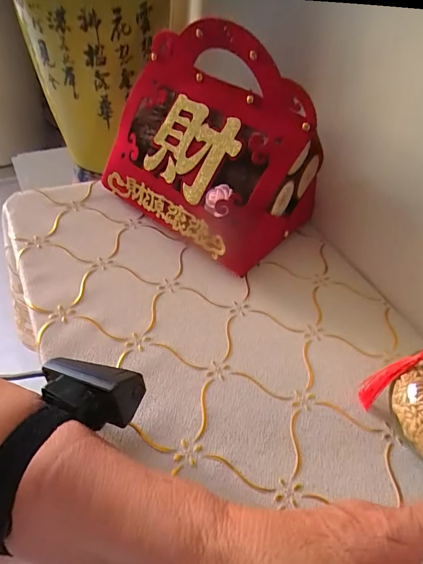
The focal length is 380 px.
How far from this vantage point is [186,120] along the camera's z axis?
1.267 feet

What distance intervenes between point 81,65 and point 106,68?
3.1 centimetres

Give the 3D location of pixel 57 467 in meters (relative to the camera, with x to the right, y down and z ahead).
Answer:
(-0.082, 0.099, 0.204)

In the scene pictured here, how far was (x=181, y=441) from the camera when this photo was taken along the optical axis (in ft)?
0.934

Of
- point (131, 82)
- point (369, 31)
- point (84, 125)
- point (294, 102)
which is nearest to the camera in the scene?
point (369, 31)

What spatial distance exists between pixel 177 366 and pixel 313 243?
230 millimetres

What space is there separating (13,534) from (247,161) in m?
0.323

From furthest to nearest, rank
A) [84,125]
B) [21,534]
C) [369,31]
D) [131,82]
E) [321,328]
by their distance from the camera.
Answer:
[84,125] > [131,82] > [321,328] > [369,31] > [21,534]

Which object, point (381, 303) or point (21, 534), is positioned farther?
point (381, 303)

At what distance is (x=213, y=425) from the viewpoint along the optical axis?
11.63 inches

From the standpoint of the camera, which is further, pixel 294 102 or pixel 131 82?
pixel 131 82

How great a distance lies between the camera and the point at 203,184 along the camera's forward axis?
0.383 meters

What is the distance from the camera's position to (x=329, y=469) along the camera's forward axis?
0.282 meters

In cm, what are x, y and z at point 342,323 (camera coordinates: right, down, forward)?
(13.0, 4.1, 37.7)

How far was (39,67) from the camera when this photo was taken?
0.536 metres

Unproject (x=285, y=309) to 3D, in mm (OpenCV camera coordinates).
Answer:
(75, 27, 383)

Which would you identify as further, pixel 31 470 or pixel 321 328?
pixel 321 328

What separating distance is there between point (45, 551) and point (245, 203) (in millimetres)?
293

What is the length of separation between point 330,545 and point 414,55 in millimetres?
410

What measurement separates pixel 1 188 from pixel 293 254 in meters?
1.272

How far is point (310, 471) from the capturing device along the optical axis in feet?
0.916

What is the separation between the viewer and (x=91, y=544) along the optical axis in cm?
19.2

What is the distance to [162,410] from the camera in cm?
29.9
